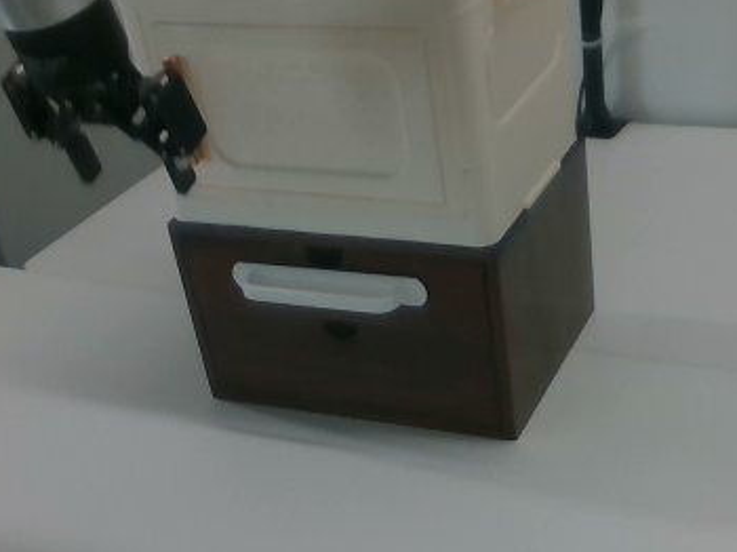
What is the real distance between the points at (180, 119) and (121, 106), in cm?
4.5
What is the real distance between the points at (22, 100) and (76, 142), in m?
0.054
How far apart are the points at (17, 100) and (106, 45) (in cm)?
11.3
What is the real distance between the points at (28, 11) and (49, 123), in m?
0.159
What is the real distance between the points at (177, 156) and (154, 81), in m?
0.067
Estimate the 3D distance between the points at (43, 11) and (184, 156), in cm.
16.2
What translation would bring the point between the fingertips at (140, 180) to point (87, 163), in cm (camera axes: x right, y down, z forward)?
-4.2, -1.4, 0.4
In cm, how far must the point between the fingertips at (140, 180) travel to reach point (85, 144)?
5.1
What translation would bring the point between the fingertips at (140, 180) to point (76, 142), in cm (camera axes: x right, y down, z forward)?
-4.7, -2.7, -1.2
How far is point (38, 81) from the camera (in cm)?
89.6
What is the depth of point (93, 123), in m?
0.952
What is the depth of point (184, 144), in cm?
93.4
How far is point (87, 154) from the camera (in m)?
1.008
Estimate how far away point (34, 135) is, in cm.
98.5
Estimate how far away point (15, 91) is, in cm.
95.2
